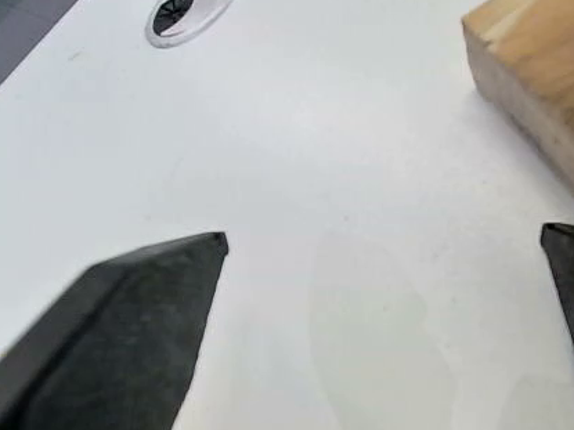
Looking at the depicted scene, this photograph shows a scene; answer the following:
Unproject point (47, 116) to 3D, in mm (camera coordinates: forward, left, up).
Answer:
(280, 142, 59)

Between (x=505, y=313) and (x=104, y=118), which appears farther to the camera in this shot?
(x=104, y=118)

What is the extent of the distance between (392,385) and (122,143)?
0.605 feet

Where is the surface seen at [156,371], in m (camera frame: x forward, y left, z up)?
(0.074, 0.021, -0.026)

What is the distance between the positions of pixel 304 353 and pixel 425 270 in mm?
44

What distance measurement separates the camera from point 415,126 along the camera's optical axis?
14.2 cm

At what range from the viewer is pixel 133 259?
74 mm

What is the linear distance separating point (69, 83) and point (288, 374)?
9.67 inches

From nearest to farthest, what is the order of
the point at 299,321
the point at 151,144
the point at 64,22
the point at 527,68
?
the point at 527,68
the point at 299,321
the point at 151,144
the point at 64,22

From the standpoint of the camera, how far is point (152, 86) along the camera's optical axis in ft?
0.79

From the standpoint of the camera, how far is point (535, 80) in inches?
3.65

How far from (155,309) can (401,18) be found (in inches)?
6.04

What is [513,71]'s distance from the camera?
3.86 inches

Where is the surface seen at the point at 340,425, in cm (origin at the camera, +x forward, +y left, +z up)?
(11.0, -1.5, -5.7)

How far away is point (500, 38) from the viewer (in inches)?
4.10

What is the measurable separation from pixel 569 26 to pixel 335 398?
11.3 centimetres

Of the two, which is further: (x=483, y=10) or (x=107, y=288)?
(x=483, y=10)

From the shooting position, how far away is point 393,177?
0.14 m

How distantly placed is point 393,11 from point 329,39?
0.03m

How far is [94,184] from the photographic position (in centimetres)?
22.7

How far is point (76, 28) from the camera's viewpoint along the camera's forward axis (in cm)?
31.8

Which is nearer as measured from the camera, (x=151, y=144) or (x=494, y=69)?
(x=494, y=69)

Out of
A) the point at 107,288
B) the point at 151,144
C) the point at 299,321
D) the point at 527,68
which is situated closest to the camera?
the point at 107,288
